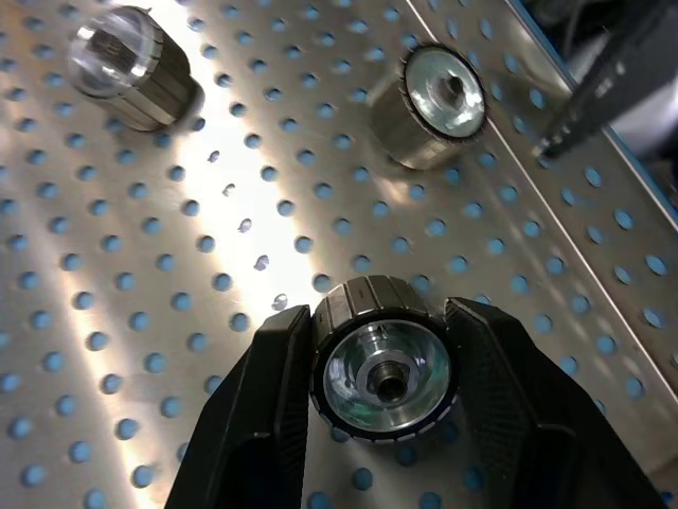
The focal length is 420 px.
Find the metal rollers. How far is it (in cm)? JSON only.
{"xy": [385, 367], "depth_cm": 9.7}
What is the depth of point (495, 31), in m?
0.180
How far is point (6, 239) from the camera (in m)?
0.146
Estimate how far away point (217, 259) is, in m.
0.143
